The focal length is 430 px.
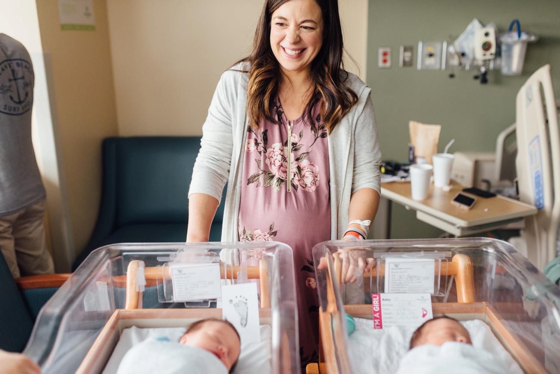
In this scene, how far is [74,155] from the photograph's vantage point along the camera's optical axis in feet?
8.18

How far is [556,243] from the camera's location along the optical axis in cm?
217

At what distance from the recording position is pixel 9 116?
1.73 meters

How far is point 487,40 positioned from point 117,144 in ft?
8.39

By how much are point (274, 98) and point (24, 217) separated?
1.37 metres

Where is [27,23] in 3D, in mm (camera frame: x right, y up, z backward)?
(-1216, 786, -2084)

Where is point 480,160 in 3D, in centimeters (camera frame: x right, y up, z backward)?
(136, 18, -294)

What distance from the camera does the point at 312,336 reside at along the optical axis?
128cm

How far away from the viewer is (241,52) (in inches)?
116

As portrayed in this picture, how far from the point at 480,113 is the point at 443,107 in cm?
30

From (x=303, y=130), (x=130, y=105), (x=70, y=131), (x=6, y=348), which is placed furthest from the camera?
(x=130, y=105)

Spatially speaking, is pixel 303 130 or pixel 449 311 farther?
pixel 303 130

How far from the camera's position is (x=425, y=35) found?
3078 mm

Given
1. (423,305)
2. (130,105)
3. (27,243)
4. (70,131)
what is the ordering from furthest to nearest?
(130,105), (70,131), (27,243), (423,305)

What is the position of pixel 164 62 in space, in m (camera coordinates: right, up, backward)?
(-0.78, 0.84, -2.93)

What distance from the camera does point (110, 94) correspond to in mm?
2896

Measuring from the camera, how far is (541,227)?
2.15 m

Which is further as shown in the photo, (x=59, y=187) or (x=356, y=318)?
(x=59, y=187)

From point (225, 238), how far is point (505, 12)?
2824mm

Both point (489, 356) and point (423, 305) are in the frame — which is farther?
point (423, 305)

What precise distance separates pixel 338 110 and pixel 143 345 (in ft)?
2.75

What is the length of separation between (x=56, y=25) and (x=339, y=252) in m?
2.09

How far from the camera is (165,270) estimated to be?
3.01 ft
